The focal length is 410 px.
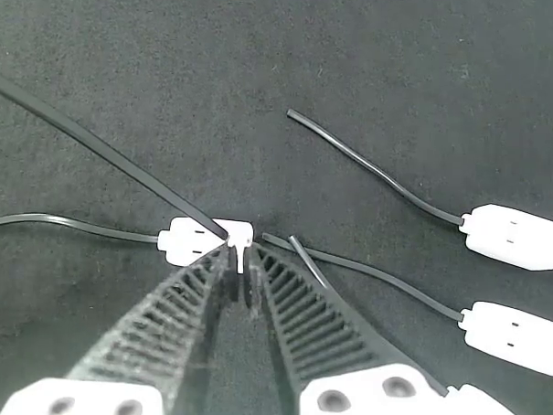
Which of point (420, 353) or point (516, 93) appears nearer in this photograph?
point (420, 353)

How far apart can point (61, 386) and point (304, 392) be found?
1.85 inches

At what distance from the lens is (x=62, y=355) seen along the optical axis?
0.245 meters

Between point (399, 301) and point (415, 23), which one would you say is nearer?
point (399, 301)

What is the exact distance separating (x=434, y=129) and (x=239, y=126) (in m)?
0.130

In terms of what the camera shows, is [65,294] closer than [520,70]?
Yes

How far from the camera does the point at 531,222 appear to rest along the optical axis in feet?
0.821

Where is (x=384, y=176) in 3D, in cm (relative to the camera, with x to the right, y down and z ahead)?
(6.9, -2.0, 26.9)

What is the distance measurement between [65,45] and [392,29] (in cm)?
22.8

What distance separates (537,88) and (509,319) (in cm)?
16.2

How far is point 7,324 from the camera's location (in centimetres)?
24.7

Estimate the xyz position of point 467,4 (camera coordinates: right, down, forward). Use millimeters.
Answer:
(137, -146, 300)

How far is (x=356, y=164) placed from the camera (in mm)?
274

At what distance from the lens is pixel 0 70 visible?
0.276m

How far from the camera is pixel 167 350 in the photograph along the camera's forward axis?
0.301 feet

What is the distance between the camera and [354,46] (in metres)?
0.290

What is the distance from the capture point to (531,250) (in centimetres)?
24.7

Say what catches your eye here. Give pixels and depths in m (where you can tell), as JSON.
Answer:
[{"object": "small white plug", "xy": [239, 232]}, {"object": "white socket", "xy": [187, 240], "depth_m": 0.243}]
